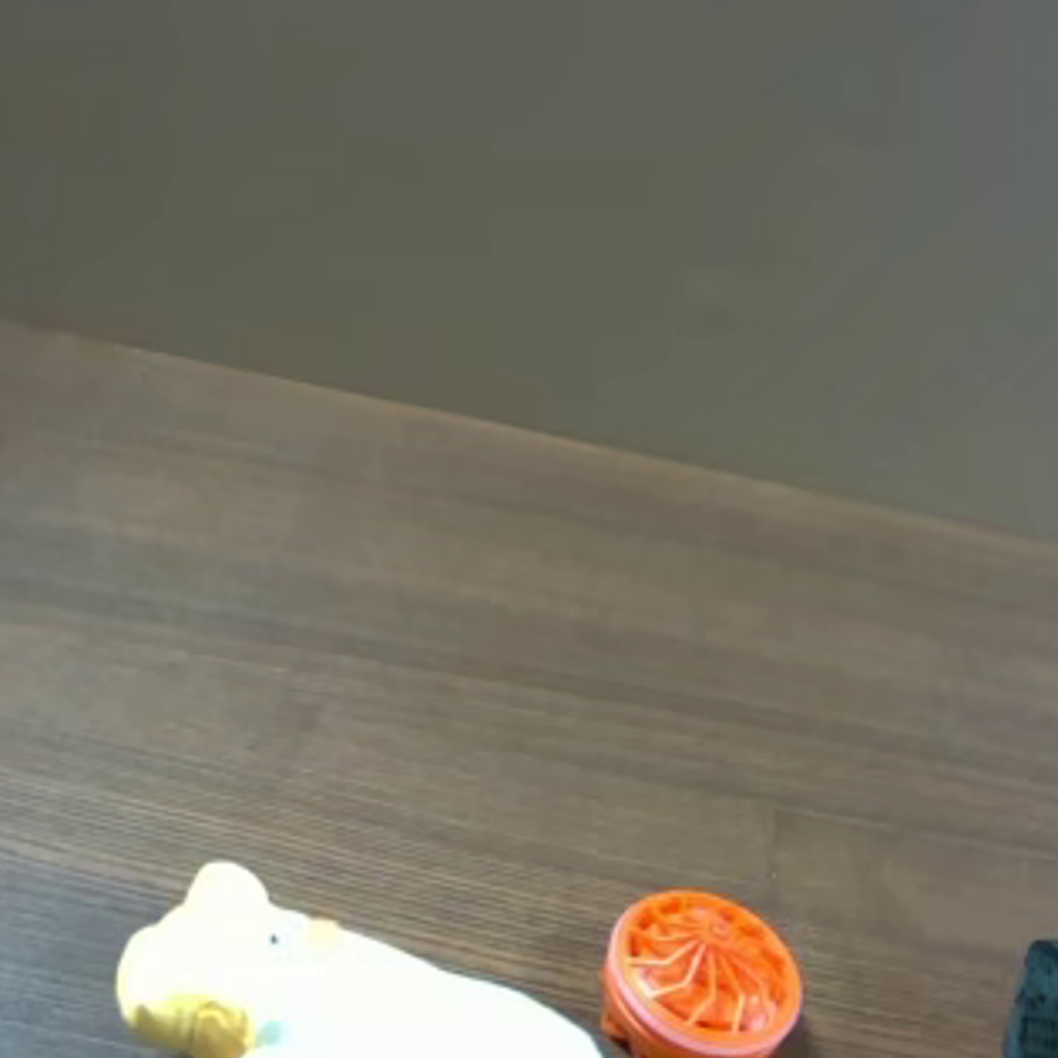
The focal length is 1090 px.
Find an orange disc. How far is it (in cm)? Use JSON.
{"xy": [703, 985], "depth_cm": 28.4}
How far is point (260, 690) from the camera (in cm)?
39.4
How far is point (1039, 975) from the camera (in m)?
0.091
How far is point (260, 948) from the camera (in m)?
0.245
